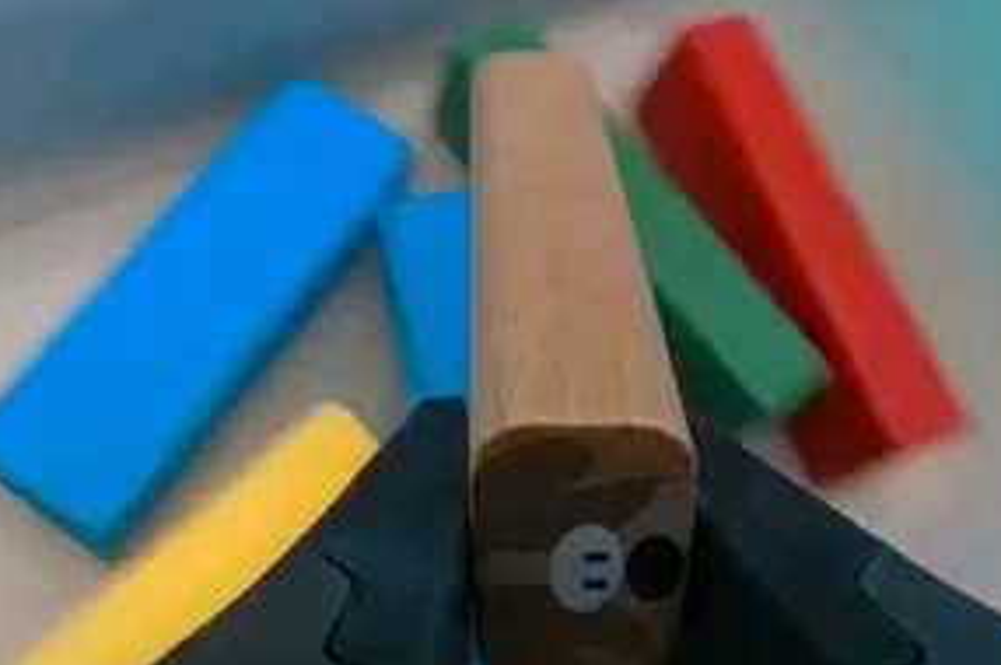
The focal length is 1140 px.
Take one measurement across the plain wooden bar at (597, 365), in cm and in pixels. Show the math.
Actual size ≈ 1.5 cm
Opposite edges: (474, 365), (670, 365)
Size in pixels = 670 − 474 = 196 px
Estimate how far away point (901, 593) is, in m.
0.07
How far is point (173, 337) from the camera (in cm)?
15.7
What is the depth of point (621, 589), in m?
0.09
